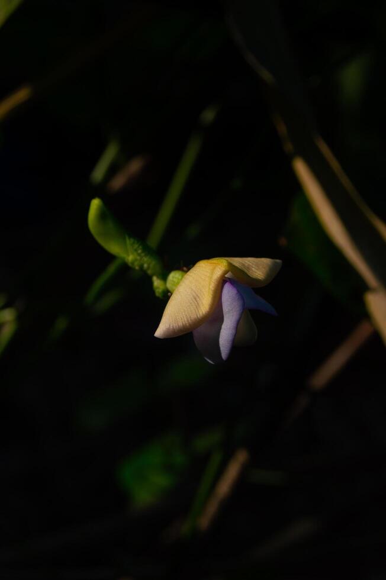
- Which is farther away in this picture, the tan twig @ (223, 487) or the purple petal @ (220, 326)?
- Out of the tan twig @ (223, 487) and the purple petal @ (220, 326), the one further from the camera is the tan twig.
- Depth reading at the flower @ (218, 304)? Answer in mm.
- Relative to the camera, the flower @ (218, 304) sits at a depth of 147mm.
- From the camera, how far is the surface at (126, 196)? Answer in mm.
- The range from the camera to the surface at (126, 196) is 224mm.
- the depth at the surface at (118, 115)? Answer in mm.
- The range from the camera to the surface at (118, 115) is 240mm.
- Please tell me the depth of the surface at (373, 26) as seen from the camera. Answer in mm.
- The surface at (373, 26) sits 214mm from the camera.
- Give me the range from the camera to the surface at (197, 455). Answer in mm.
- Along the camera's viewing axis, the surface at (197, 455) is 291mm out.
